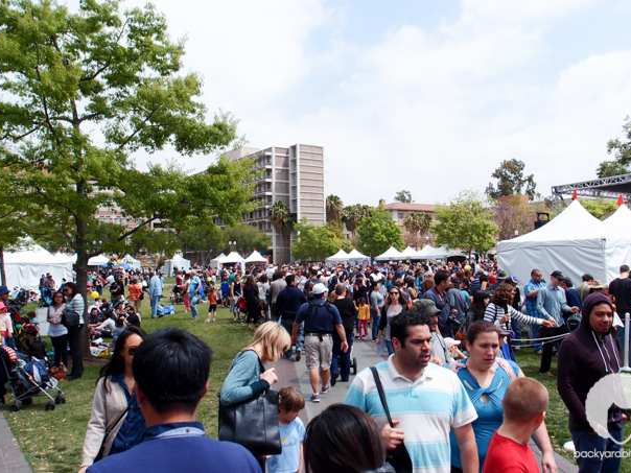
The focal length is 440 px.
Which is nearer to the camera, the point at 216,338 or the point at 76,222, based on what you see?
the point at 76,222

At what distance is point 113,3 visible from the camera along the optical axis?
9266mm

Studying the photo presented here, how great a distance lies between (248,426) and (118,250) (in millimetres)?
7769

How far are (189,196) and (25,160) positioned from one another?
10.2 ft

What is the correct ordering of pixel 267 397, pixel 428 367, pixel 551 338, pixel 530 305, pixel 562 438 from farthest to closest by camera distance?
pixel 530 305, pixel 551 338, pixel 562 438, pixel 267 397, pixel 428 367

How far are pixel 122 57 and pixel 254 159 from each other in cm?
349

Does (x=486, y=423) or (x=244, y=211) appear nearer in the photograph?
(x=486, y=423)

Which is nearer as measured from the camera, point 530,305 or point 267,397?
point 267,397

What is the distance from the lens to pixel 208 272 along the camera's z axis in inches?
1425

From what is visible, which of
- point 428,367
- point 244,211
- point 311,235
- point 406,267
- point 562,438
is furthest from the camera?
point 311,235

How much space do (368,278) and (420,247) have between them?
53031mm

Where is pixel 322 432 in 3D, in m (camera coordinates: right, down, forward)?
(0.02, 0.68, 1.53)

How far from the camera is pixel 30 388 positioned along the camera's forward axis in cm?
710

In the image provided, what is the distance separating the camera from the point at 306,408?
643cm

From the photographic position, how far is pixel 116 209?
10.3 m

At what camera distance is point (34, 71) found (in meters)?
8.07

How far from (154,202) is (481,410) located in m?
8.10

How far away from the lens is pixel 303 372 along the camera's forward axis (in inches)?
343

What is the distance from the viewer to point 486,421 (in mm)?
2816

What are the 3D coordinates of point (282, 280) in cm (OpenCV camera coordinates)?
(-94, 126, 1266)

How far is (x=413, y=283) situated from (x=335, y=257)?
27.2 m

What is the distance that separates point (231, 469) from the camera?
4.46ft

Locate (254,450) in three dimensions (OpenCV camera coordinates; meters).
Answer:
(-0.41, 1.46, 3.01)
